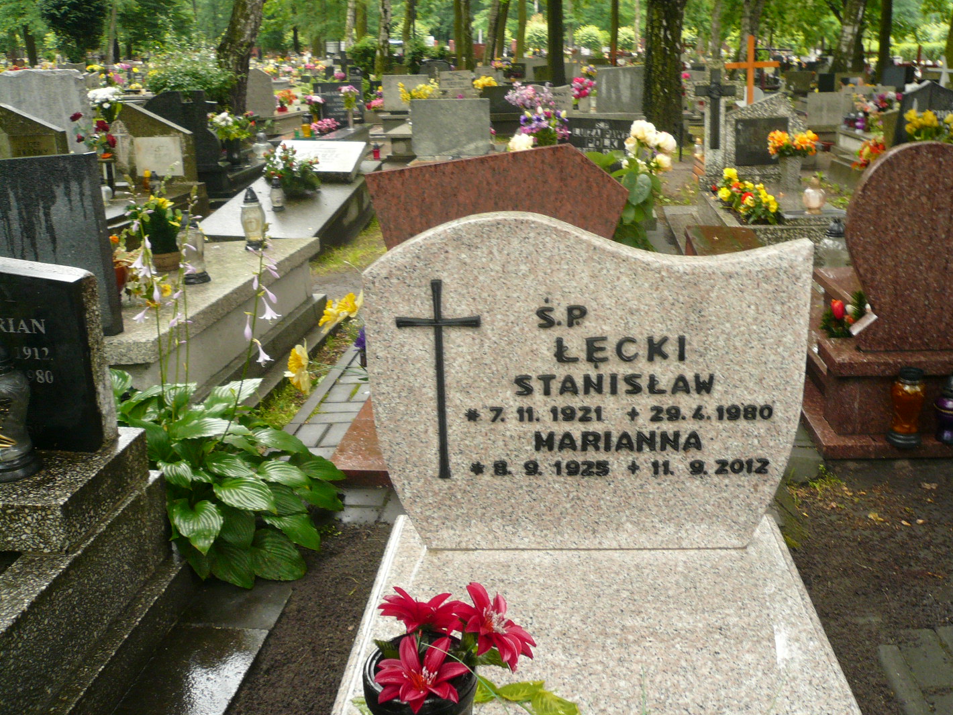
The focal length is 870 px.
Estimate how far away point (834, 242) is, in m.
3.717
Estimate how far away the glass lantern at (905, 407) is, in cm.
286.7
